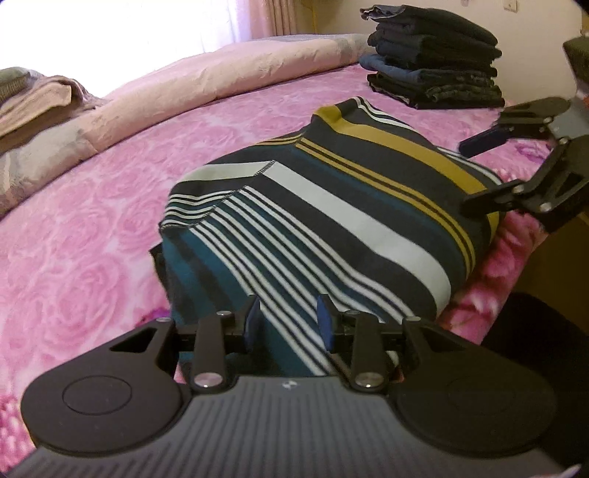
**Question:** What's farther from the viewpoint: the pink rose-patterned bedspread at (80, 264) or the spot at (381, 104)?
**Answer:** spot at (381, 104)

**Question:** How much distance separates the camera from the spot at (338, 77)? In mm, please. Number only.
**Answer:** 765

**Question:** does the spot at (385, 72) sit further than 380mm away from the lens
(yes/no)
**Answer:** yes

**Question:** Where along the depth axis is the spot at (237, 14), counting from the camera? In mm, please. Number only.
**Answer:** 1686

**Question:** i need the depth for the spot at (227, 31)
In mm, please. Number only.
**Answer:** 1743

